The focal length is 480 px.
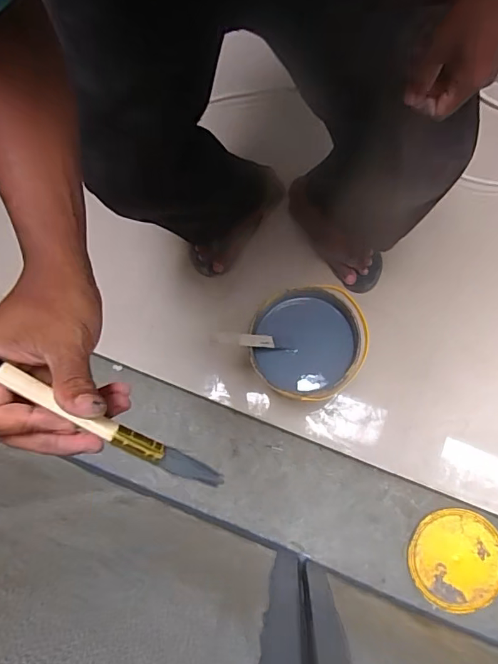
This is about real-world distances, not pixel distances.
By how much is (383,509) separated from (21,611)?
2.375ft

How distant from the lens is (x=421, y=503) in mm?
896

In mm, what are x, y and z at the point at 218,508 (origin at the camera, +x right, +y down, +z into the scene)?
(-57, 353, 936)

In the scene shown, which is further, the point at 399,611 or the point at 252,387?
the point at 252,387

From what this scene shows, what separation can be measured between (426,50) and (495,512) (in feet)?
2.590

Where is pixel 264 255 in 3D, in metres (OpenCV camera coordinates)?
(0.036, -0.155, 1.023)

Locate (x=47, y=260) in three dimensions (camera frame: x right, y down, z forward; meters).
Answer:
(-0.126, -0.043, 0.321)

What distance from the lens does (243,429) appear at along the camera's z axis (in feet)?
3.171

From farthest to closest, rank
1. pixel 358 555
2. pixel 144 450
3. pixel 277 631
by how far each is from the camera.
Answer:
pixel 358 555 → pixel 277 631 → pixel 144 450

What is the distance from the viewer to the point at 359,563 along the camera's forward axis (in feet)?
2.911

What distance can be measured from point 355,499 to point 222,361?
38.6 cm

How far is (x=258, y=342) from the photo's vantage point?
78.9cm

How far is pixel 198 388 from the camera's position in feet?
3.136

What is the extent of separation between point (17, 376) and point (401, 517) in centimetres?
83.6

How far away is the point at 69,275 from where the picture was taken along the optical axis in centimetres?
31.4

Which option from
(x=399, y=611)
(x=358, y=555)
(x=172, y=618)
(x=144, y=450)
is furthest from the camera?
(x=358, y=555)

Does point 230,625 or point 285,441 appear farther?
point 285,441

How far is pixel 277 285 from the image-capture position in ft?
3.337

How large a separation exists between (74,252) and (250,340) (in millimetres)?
473

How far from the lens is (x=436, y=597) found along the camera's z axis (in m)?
0.838

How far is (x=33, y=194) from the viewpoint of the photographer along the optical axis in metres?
0.337

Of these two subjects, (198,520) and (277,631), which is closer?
(277,631)

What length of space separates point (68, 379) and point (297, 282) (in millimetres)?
784
